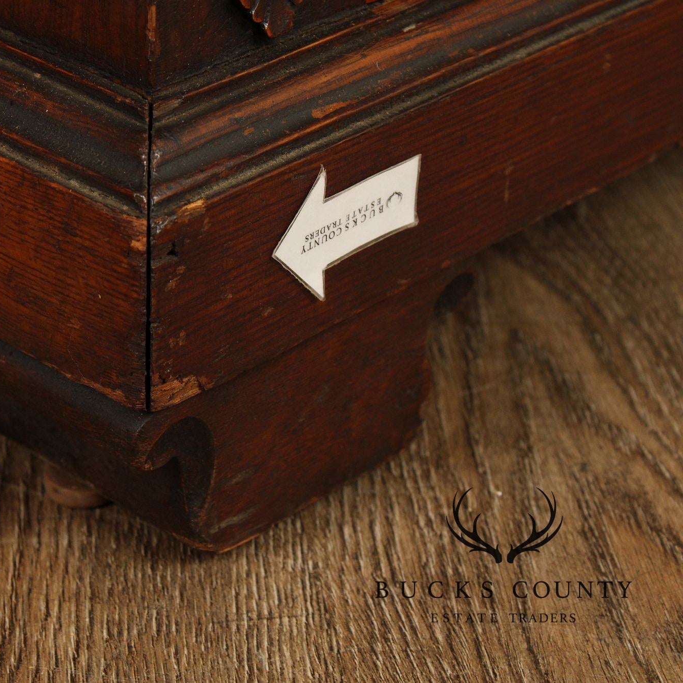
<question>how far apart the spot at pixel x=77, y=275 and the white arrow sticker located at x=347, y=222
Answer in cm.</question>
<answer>approx. 8.5 cm</answer>
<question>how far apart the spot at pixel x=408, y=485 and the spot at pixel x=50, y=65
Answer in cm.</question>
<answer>approx. 20.1 cm</answer>
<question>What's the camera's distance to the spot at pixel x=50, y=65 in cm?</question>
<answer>approx. 59.0 cm</answer>
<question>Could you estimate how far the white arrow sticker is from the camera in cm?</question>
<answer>approx. 61.6 cm</answer>
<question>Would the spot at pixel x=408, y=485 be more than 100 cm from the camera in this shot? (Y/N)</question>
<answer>N</answer>
